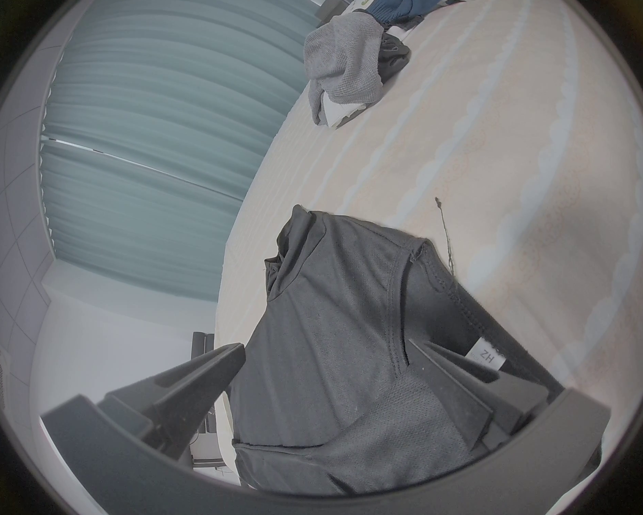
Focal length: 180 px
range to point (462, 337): 8 cm.
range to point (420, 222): 13 cm.
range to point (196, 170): 114 cm.
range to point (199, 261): 177 cm.
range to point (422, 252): 11 cm.
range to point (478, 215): 9 cm.
